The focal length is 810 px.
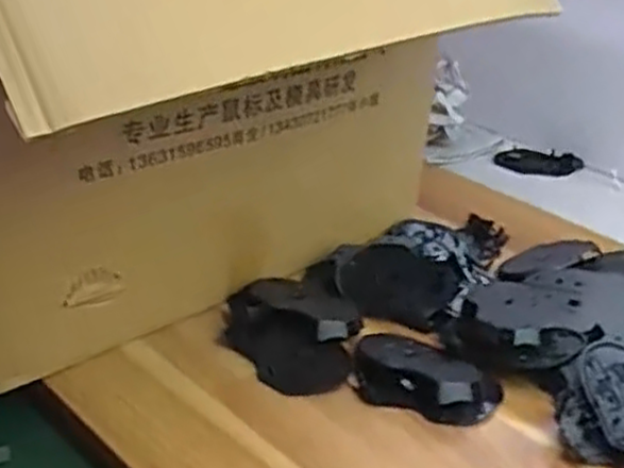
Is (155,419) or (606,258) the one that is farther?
(606,258)

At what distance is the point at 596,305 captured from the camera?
30.04 inches

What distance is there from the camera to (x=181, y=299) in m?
0.706

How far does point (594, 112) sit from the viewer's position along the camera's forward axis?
1.438 m

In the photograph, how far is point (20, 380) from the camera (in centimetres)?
62.7

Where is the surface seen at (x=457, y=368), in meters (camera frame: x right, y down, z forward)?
(0.119, 0.110, 0.663)

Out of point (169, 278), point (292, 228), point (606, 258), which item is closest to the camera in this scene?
point (169, 278)

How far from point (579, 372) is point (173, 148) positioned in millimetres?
375

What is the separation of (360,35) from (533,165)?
2.320ft

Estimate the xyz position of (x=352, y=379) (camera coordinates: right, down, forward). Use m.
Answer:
(0.033, 0.120, 0.668)

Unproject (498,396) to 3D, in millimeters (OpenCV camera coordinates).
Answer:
(153, 134, 667)

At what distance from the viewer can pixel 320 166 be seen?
2.492ft

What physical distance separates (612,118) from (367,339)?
924 millimetres

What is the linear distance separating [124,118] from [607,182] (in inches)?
31.38

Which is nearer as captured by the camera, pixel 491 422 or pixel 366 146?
pixel 491 422

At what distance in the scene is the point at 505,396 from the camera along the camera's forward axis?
0.667 metres

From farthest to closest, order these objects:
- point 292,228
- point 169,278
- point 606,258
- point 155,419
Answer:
point 606,258
point 292,228
point 169,278
point 155,419

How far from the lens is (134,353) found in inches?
26.51

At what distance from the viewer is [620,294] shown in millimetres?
770

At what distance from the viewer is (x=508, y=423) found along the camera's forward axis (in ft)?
2.119

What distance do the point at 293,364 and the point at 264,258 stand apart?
11.4 cm

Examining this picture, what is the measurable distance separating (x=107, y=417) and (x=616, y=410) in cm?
39.0
